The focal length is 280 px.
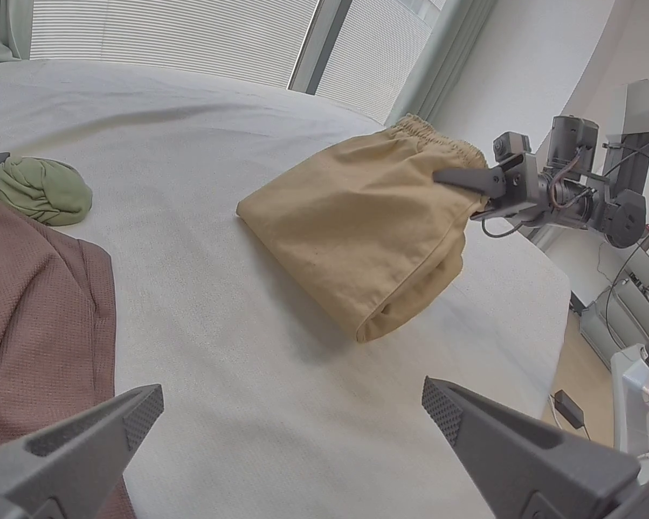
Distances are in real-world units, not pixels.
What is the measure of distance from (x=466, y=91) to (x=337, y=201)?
6.890ft

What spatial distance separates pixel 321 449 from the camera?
203 mm

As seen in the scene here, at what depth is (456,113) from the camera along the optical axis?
5.948ft

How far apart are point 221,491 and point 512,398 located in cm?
38.4

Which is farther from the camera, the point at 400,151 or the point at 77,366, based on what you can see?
the point at 400,151

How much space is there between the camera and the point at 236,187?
1.346ft

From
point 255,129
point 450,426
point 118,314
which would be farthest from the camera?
point 255,129

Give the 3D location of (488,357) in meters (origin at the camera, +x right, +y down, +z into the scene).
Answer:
(0.243, 0.144, 0.375)

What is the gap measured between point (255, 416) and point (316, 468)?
0.209 feet

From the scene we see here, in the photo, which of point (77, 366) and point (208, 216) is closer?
point (77, 366)

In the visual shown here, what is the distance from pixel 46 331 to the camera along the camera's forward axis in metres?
0.141

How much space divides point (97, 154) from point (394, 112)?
182.9 cm

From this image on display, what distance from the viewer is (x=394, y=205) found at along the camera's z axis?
0.252 metres

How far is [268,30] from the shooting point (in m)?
1.079

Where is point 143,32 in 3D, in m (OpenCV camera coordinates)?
(-0.706, -0.926, 0.767)

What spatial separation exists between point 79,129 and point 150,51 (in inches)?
34.64

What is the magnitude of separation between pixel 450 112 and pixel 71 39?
7.435 feet

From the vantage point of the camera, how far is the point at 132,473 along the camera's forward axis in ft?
0.430

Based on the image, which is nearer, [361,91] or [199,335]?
[199,335]

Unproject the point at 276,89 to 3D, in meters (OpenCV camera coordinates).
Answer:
(-0.207, -0.790, 1.147)

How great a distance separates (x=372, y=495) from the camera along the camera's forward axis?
18.8cm

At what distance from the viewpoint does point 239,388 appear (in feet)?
0.695

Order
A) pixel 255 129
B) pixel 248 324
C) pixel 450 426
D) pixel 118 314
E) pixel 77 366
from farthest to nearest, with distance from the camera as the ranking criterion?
pixel 255 129, pixel 248 324, pixel 118 314, pixel 77 366, pixel 450 426
